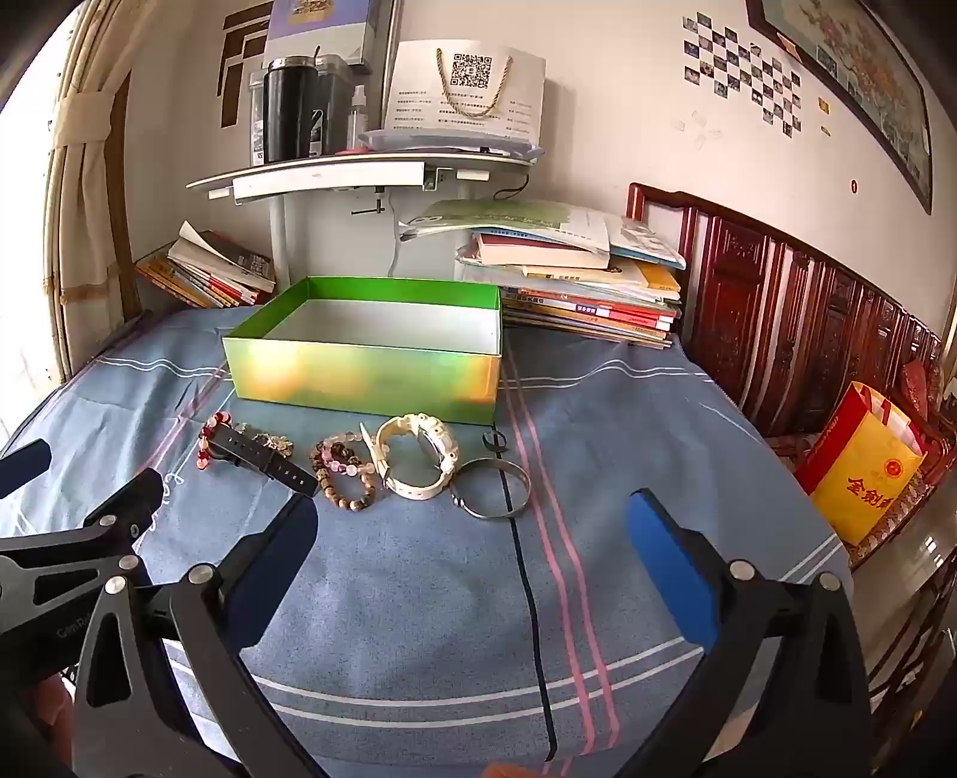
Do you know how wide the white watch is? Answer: 6.2 centimeters, roughly.
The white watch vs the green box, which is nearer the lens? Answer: Looks like the white watch.
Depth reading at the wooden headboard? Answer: That's 72.2 centimeters.
